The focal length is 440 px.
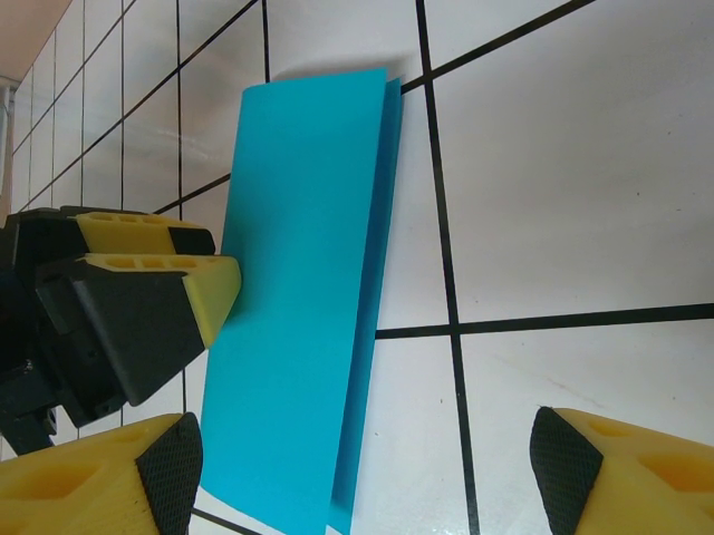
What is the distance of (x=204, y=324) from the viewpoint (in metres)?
0.180

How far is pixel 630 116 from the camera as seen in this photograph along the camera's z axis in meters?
0.128

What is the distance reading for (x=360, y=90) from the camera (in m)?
0.184

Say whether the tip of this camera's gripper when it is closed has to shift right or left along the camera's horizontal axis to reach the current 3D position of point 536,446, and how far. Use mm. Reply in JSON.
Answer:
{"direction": "right", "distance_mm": 36}

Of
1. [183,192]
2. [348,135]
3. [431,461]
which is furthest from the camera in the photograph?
[183,192]

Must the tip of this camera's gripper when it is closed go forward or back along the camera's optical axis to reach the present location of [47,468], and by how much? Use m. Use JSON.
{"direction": "back", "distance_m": 0.023}

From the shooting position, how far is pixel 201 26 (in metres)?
0.298

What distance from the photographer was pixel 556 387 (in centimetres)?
13.7

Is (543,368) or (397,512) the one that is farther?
(397,512)

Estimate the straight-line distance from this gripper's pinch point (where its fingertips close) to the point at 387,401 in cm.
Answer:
8.9

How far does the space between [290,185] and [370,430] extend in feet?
0.372

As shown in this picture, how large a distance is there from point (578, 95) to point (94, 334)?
0.184m

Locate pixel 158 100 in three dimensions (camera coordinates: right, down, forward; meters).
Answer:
(-0.151, -0.131, 0.335)

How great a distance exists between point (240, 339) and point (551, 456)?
0.159 meters

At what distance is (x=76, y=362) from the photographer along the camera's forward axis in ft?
0.536

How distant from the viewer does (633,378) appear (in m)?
0.124

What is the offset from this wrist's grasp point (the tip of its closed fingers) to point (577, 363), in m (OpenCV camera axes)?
(0.065, -0.006, 0.041)

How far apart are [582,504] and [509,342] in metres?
0.077

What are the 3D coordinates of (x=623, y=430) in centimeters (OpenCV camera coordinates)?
(4.7, 2.8, 7.7)

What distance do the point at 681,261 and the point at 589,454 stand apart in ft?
0.249

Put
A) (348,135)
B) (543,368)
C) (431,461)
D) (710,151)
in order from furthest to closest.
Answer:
(348,135) > (431,461) > (543,368) > (710,151)

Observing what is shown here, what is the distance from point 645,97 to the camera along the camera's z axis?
4.96 inches

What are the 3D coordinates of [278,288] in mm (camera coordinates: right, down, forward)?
(-36, 7, 202)

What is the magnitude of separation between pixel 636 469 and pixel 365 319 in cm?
12.3

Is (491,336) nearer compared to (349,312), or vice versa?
(491,336)

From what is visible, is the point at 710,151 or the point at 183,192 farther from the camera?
the point at 183,192

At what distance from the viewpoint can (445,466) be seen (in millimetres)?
161
